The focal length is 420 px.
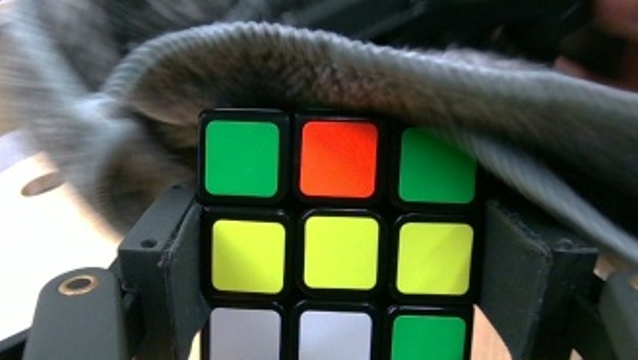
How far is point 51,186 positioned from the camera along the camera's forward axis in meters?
0.44

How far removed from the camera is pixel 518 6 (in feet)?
0.30

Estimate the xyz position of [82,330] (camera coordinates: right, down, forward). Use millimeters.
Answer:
(-34, 22, 57)

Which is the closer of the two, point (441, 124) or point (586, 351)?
point (586, 351)

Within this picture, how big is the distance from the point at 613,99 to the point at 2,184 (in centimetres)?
56.5

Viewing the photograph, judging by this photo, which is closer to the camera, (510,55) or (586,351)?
(586,351)

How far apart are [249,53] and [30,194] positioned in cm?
45.0

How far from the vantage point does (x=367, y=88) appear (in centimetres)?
10.0

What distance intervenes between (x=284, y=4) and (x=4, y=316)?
317mm

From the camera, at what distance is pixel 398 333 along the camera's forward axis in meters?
0.09

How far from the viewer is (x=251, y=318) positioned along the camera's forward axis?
93 mm

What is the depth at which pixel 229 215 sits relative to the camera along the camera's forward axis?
0.09 meters

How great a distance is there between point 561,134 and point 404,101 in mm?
33

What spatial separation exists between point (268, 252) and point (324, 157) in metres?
0.02

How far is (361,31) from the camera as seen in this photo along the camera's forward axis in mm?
103

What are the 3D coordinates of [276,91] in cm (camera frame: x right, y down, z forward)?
(-0.9, -1.8, 8.8)

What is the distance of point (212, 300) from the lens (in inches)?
3.67

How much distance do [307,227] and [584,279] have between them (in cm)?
5.1

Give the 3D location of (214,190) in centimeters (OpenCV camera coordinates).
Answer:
(-2.3, 0.2, 9.0)

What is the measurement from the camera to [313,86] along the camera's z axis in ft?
0.28
